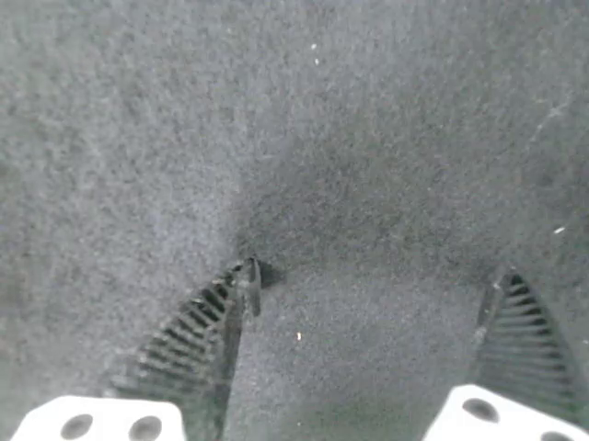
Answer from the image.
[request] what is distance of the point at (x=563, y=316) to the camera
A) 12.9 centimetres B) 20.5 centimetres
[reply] A
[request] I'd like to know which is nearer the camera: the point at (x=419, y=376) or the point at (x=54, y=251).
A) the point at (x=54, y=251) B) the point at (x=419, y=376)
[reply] A
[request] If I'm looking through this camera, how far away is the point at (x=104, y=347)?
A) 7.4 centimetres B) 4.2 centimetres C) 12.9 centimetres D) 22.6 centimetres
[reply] C
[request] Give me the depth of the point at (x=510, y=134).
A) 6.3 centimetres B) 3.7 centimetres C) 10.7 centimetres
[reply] C
